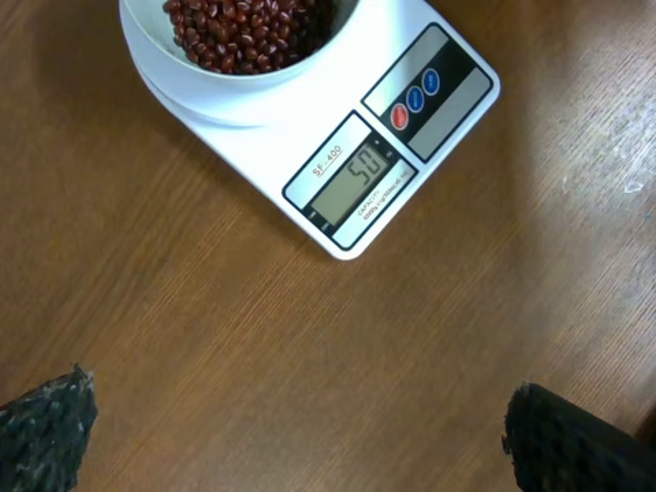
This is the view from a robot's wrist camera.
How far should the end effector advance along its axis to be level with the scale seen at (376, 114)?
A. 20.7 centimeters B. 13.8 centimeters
A
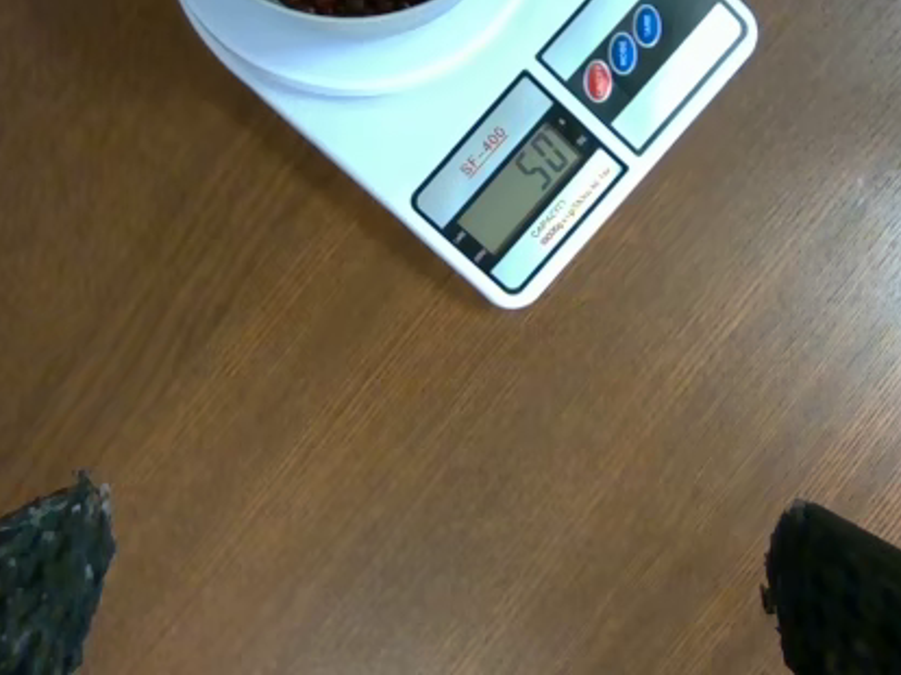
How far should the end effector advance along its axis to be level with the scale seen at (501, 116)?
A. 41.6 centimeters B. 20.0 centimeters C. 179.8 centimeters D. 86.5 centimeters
B
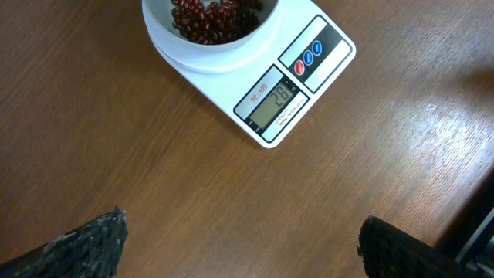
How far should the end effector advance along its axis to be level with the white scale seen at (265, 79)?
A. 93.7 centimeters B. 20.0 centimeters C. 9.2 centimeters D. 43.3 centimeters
B
